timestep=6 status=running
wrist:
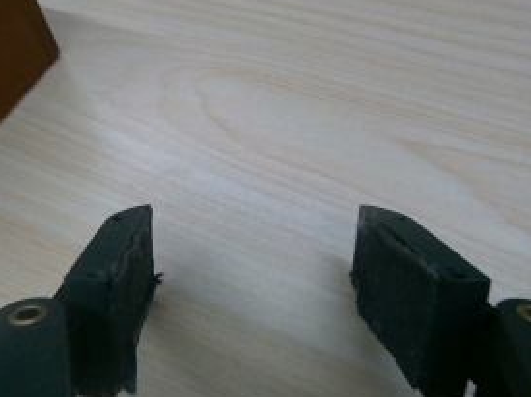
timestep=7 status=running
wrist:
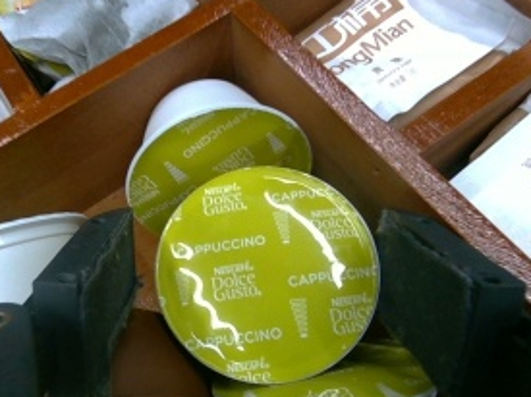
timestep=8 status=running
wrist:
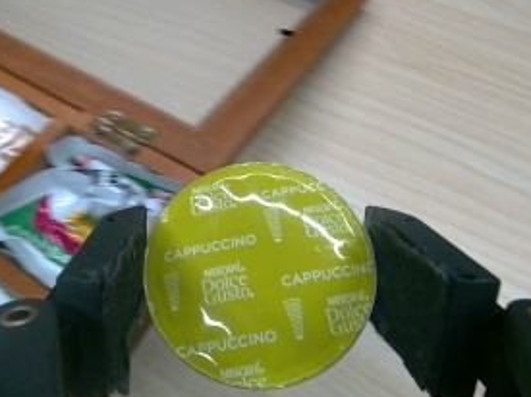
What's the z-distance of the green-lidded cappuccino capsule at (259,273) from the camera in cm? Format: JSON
{"estimate_cm": 8.7}

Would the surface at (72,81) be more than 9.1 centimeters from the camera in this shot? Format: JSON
{"estimate": true}

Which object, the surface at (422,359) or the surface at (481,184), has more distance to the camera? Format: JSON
{"estimate": "surface at (481,184)"}

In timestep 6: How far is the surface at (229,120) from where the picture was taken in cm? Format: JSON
{"estimate_cm": 13.6}

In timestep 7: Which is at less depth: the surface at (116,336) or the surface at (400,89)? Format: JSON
{"estimate": "surface at (116,336)"}

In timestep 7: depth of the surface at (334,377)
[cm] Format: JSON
{"estimate_cm": 8.7}

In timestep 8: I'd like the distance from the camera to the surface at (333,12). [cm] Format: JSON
{"estimate_cm": 24.5}

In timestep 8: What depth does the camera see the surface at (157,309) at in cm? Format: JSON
{"estimate_cm": 8.7}

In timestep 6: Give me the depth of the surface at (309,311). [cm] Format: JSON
{"estimate_cm": 10.5}

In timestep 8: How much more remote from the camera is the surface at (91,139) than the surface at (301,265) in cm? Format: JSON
{"estimate_cm": 7.2}

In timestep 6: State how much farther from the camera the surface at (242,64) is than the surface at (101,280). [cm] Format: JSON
{"estimate_cm": 8.7}

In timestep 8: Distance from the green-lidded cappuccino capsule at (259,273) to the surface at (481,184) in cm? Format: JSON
{"estimate_cm": 17.9}

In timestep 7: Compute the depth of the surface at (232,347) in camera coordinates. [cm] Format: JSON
{"estimate_cm": 8.4}

